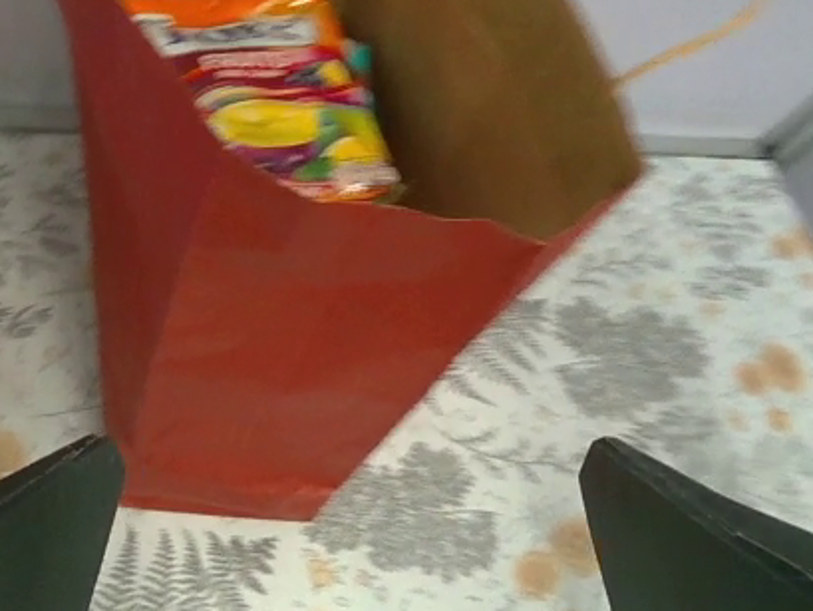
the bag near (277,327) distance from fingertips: 14.1 centimeters.
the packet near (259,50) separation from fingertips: 32.7 centimeters.
